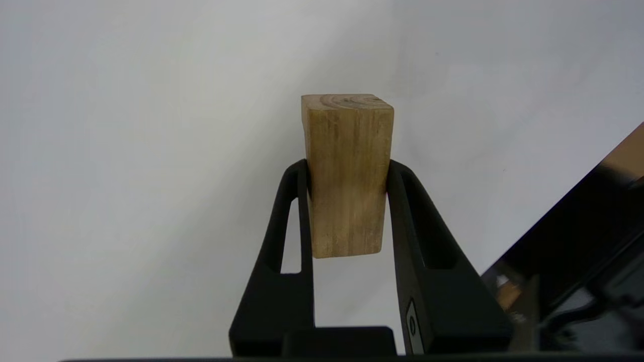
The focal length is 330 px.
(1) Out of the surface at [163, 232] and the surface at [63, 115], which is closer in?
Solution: The surface at [63, 115] is nearer.
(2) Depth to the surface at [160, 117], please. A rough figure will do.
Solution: 0.22 meters or so.
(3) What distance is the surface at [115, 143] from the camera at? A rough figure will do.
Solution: 0.22 meters or so.
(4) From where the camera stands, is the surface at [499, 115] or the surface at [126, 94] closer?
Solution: It looks like the surface at [126, 94] is nearer.
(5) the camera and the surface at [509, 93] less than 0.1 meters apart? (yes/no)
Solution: no
